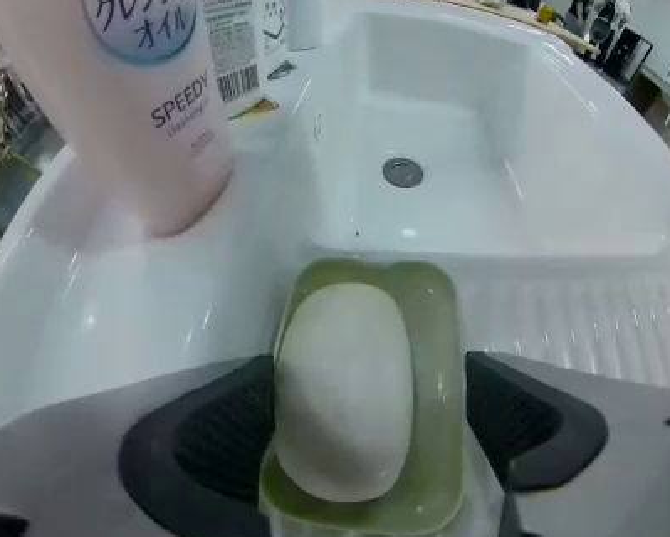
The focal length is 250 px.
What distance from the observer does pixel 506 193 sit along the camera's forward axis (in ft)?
0.96

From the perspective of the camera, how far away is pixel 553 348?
0.10 meters

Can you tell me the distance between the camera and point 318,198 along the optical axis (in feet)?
0.61

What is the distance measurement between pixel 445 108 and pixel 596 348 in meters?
0.41

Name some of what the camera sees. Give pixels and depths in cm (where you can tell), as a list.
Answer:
- green soap dish (445, 358)
- pink bottle (113, 26)
- white sink (586, 125): 17.3 cm

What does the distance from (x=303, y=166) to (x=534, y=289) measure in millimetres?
160

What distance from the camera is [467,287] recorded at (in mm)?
129

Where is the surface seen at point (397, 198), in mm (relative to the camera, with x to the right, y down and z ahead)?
(77, -87, 302)

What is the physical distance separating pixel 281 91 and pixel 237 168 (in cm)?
7.9

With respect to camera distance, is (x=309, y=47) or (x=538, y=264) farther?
(x=309, y=47)

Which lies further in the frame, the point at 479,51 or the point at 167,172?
the point at 479,51

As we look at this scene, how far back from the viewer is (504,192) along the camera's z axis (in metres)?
0.29

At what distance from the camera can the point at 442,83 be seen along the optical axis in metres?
0.32

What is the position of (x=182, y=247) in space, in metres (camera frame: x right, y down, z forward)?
(-0.061, -0.007, 0.096)

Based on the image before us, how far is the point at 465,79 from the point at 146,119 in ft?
1.47

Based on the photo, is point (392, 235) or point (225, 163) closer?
point (225, 163)

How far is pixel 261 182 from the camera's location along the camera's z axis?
11.5 cm

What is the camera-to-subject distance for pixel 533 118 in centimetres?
25.7
